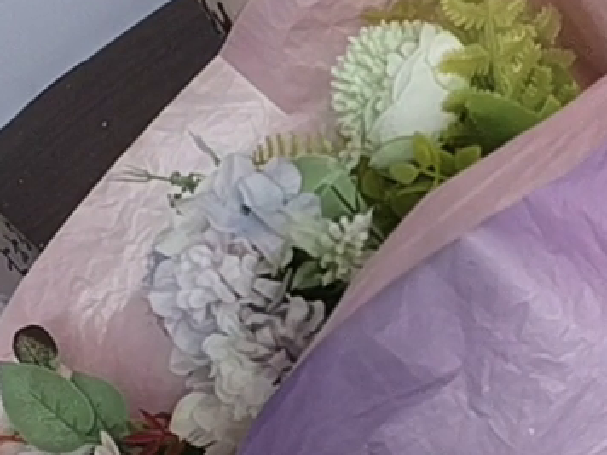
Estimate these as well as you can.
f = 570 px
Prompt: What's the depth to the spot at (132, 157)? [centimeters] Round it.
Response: 33 centimeters

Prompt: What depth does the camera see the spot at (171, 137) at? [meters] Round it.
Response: 0.34 meters

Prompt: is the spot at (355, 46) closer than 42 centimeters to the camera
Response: Yep

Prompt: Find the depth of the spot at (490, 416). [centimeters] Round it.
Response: 15 centimeters

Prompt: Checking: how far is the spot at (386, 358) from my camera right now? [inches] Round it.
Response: 6 inches

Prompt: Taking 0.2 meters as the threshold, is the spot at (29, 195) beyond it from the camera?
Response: Yep

